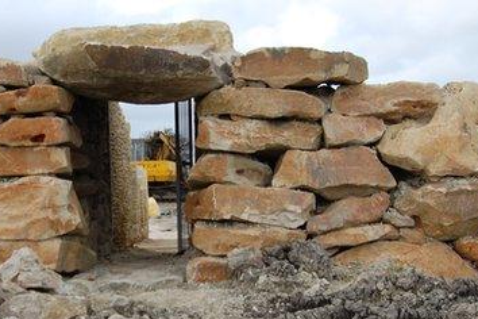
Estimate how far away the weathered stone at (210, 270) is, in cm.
452.7
